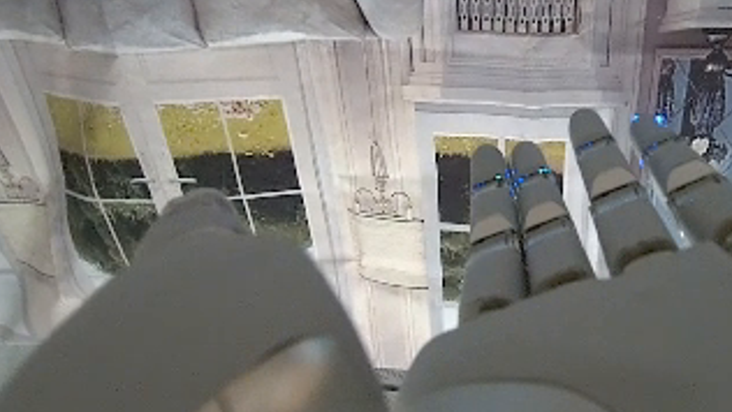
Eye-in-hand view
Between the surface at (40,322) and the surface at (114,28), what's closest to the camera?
The surface at (114,28)

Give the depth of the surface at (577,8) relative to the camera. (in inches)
19.8 inches

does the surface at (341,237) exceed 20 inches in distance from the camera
Yes

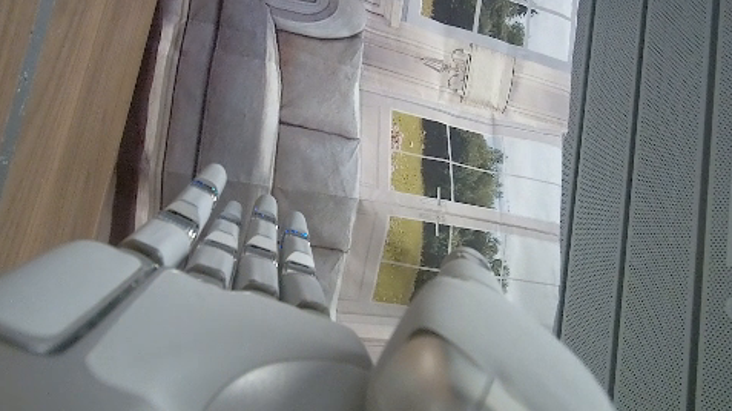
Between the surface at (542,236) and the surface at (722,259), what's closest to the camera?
The surface at (542,236)

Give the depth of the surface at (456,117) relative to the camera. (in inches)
28.7 inches

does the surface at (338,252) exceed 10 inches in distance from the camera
Yes

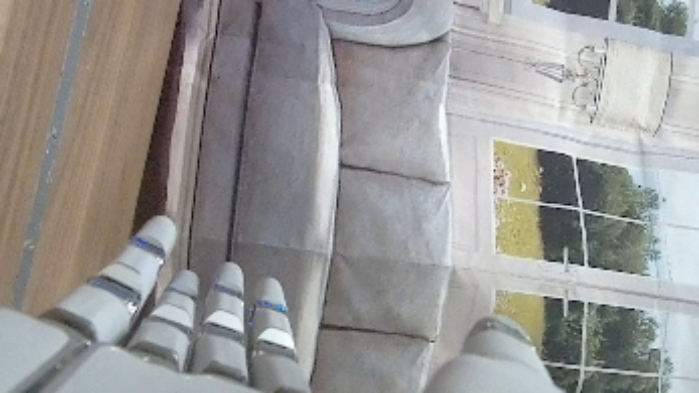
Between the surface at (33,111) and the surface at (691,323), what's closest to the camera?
The surface at (33,111)

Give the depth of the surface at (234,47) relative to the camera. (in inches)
22.9 inches

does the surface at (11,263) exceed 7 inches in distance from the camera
Yes

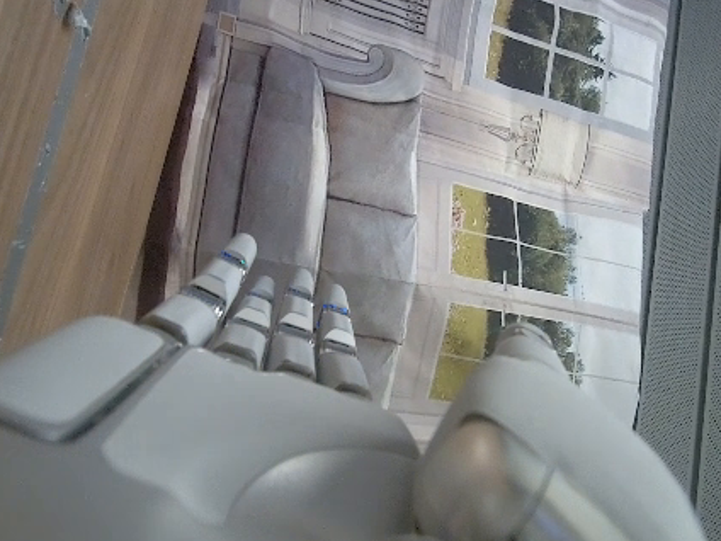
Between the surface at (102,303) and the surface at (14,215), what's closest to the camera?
The surface at (14,215)

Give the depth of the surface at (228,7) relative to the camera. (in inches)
22.7 inches

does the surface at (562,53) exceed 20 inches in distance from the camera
Yes

